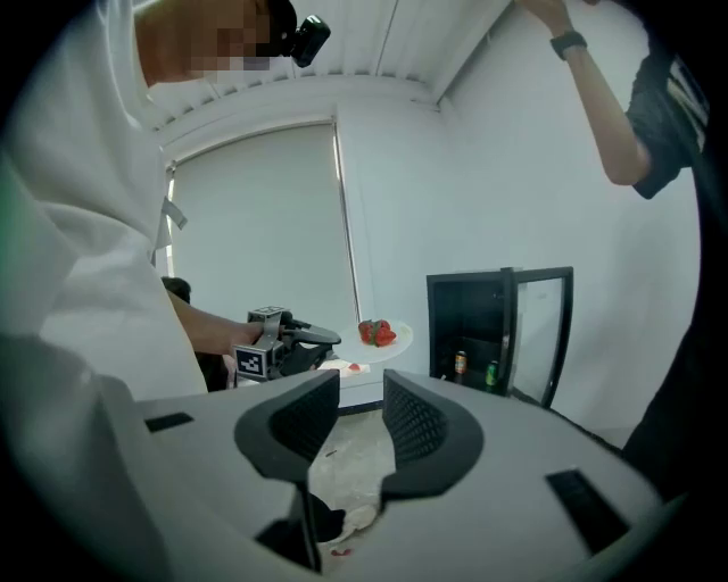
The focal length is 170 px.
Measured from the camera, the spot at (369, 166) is 45.2 inches away.
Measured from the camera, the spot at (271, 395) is 2.7 inches away.
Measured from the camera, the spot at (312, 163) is 46.9 inches away.
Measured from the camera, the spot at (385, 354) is 10.9 inches away.
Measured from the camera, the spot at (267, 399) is 2.6 inches away.
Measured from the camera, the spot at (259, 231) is 46.3 inches away.
